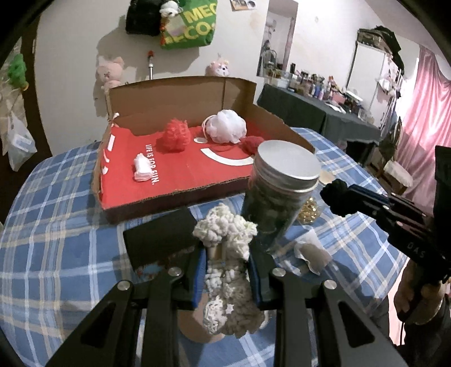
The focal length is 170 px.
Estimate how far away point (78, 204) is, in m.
0.209
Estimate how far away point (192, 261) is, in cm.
8.7
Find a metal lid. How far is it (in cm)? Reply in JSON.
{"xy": [289, 161], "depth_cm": 12.5}
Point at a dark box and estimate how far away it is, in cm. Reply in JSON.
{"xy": [161, 234], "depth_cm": 13.4}
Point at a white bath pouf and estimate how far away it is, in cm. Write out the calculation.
Pixel: (227, 130)
Edge pixels: (201, 126), (246, 126)
Size in the image = 246 − 201 = 45 px
Physical size ≈ 10.0 cm
Distance = focal length × physical size / size in the image = 170 × 10.0 / 45 = 37.8 cm
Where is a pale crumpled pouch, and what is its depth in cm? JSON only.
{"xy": [311, 253], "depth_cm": 20.6}
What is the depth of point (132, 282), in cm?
15.4
